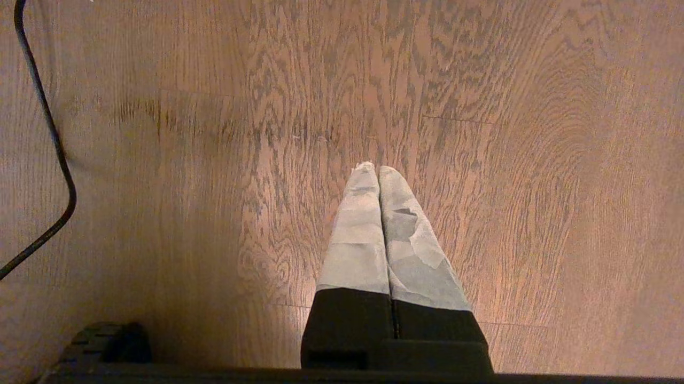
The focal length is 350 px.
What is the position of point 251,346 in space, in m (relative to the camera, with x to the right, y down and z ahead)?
(-0.148, 0.250, 0.554)

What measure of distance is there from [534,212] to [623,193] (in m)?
0.143

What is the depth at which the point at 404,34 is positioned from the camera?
18.73 inches

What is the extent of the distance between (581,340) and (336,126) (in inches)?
21.37

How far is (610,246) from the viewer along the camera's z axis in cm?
54.3

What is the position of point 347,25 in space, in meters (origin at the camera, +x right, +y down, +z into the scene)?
(0.007, -0.232, 0.473)

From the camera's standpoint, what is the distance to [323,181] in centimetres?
51.1

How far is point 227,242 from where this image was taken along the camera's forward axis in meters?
0.524

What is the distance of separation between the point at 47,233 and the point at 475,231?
0.651 m

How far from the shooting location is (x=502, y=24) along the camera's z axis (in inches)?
18.68

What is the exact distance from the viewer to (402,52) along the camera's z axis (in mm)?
480

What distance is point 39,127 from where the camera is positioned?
0.491 meters

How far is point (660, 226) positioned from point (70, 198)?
0.914 metres

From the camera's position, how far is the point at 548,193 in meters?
0.523

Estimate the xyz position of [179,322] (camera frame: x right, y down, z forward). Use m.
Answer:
(-0.260, 0.208, 0.545)

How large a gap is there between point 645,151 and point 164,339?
80.5 cm

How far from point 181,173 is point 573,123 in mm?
583

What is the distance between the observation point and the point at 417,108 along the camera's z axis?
494 millimetres
